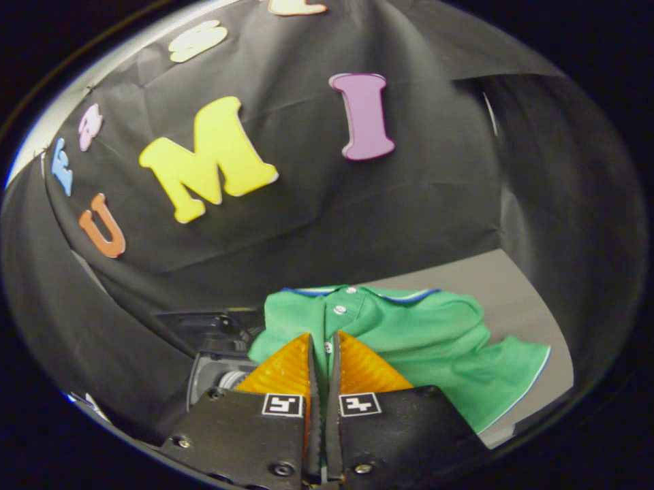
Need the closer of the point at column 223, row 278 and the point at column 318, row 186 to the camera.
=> The point at column 318, row 186
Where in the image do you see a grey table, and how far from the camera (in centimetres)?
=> column 497, row 286, 24cm
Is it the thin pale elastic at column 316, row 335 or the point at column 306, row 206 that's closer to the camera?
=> Not in view
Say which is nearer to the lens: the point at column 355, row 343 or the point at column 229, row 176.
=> The point at column 355, row 343
